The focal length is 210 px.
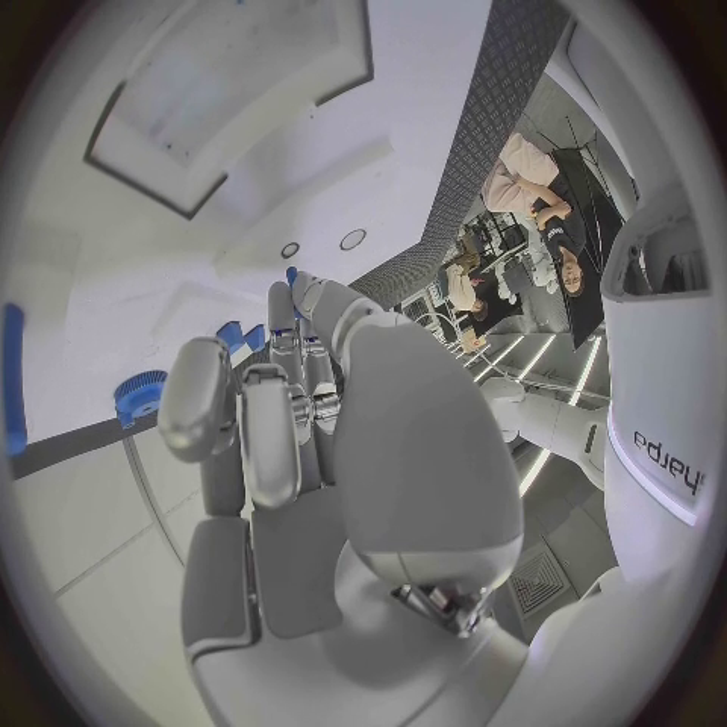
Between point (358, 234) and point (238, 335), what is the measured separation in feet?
0.38

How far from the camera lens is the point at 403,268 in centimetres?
31.2

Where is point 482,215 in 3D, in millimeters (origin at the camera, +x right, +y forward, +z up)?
(1554, 1996, 1451)

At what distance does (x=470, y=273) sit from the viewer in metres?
1.99

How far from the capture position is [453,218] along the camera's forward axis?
215 mm

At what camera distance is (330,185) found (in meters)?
0.09

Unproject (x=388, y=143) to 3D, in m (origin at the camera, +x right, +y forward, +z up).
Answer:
(0.016, 0.081, 0.090)

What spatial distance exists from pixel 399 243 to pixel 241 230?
0.554 feet

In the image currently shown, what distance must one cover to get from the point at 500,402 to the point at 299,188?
1.581 ft

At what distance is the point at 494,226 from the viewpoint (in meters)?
1.97

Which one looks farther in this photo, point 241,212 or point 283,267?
point 283,267

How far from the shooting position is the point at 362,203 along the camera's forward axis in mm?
117

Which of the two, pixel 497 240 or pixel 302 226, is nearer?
pixel 302 226

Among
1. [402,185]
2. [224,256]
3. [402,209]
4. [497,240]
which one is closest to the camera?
[224,256]

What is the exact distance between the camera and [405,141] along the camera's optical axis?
0.08m

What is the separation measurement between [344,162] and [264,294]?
102 millimetres

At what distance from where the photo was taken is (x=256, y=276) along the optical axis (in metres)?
0.12

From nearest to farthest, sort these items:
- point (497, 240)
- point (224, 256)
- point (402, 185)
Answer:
1. point (224, 256)
2. point (402, 185)
3. point (497, 240)

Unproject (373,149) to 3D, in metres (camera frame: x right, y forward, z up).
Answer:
(0.008, 0.081, 0.086)

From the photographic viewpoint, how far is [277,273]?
0.441 feet

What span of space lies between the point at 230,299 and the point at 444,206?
210 mm

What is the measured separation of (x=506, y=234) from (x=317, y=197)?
2827mm

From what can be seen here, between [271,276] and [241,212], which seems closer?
[241,212]
